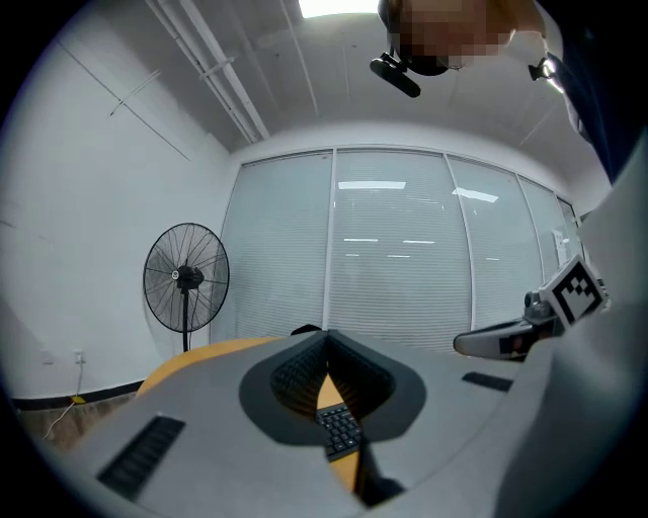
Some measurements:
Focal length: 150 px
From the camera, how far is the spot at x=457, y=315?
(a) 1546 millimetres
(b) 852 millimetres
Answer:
b
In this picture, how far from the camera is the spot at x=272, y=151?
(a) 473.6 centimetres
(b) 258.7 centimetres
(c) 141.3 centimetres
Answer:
c
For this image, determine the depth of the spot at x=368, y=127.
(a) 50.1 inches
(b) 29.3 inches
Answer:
a
